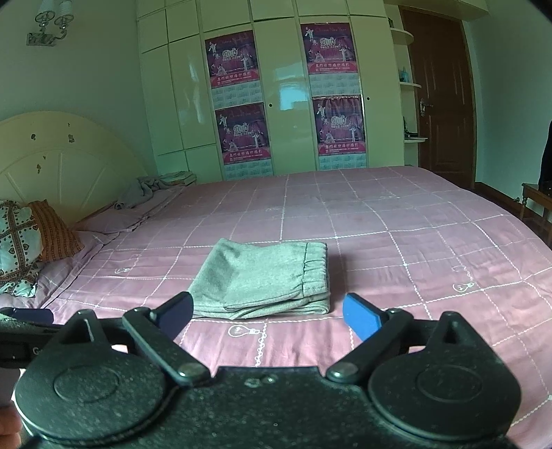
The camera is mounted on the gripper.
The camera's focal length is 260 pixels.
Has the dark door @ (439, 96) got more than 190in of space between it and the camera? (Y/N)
N
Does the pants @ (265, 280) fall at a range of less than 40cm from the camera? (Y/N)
N
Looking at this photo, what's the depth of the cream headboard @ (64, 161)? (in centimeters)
About 98.8cm from the camera.
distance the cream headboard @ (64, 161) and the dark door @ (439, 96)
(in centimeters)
It comes to 312.0cm.
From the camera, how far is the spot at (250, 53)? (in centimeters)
Depth: 164.0cm.
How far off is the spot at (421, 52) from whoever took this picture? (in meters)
It's roughly 1.854m from the lens.
